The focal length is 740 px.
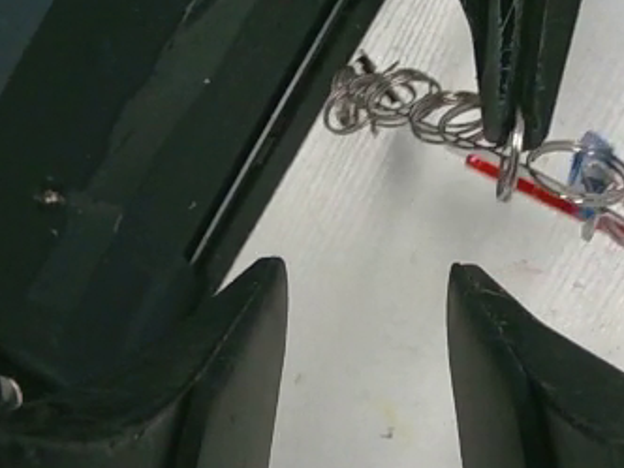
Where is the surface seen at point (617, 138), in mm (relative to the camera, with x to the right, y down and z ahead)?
(143, -45, 334)

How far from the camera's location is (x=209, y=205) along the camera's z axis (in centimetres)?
37.9

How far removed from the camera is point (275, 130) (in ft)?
1.225

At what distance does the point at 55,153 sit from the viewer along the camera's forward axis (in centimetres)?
39.6

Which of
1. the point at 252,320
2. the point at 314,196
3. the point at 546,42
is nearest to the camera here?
the point at 252,320

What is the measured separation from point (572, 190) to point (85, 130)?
0.965ft

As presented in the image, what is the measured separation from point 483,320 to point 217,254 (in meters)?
0.280

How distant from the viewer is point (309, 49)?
0.371 m

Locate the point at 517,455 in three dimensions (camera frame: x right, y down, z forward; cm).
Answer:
(2.3, 2.4, 8.1)

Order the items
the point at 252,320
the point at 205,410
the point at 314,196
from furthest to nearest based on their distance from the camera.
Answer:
the point at 314,196
the point at 252,320
the point at 205,410

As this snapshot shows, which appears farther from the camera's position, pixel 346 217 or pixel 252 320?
pixel 346 217

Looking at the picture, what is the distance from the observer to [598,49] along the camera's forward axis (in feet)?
1.106

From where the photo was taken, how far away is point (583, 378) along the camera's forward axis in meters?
0.086

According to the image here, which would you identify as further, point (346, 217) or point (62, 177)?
point (62, 177)

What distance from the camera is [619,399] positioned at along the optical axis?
78 millimetres

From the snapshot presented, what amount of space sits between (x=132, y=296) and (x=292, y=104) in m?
0.126

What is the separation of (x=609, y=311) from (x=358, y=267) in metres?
0.119

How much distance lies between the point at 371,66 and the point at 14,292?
0.712 ft

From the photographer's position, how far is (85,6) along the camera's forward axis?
1.300ft

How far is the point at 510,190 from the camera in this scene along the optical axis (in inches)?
6.49

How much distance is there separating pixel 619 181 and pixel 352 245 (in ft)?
0.663

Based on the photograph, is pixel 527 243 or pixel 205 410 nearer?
pixel 205 410

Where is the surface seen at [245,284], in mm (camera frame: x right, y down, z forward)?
(-12, 9, 133)
